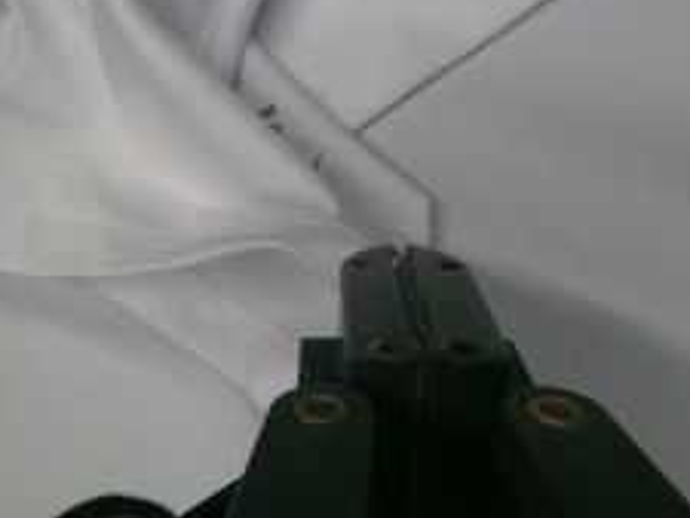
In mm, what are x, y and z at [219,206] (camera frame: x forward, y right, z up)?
(153, -29, 12)

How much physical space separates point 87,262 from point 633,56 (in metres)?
0.131

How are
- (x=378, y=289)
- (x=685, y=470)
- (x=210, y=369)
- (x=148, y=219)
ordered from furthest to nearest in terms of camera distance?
(x=148, y=219) > (x=210, y=369) > (x=685, y=470) > (x=378, y=289)

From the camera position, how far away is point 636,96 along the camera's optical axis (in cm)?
14.3

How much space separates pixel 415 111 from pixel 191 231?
5.9 cm

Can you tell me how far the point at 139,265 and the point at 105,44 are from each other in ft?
0.208

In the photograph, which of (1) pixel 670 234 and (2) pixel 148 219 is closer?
(1) pixel 670 234

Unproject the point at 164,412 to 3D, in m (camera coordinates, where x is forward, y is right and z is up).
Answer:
(0.141, -0.039, -0.033)

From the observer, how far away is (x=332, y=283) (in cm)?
12.7

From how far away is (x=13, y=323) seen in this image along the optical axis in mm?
159

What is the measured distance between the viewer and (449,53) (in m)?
0.158

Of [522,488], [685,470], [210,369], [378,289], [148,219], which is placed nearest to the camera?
[522,488]

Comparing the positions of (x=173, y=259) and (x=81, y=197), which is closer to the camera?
(x=173, y=259)

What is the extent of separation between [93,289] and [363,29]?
92 millimetres

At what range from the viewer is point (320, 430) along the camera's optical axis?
0.222 ft

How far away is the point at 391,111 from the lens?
0.156m

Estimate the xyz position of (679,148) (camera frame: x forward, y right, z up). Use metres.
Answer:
(0.136, 0.068, 0.023)

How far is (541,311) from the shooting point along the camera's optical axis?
0.131m

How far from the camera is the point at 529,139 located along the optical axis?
0.145 meters

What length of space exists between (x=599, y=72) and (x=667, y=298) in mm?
54

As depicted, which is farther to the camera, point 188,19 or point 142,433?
point 188,19

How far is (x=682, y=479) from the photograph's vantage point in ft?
0.374

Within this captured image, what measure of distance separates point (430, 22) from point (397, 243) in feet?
0.197
